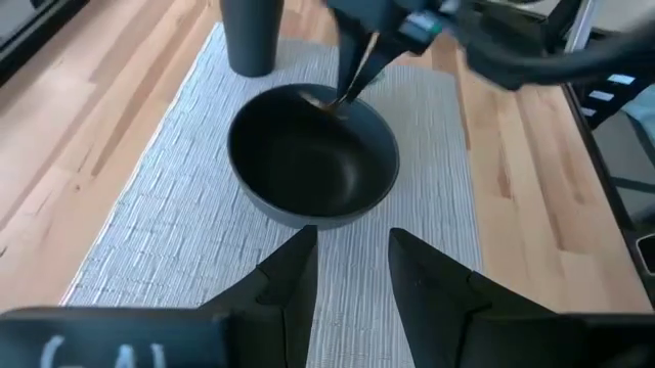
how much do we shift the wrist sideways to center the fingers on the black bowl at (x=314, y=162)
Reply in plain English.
To be in line with the black bowl at (x=314, y=162), the fingertips should slide 2.8 cm to the left.
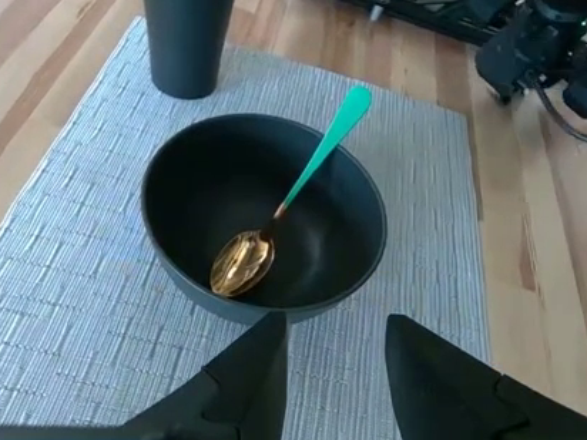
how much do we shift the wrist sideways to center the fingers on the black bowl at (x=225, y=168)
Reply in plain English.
To be in line with the black bowl at (x=225, y=168), the fingertips should slide 6.9 cm to the left.
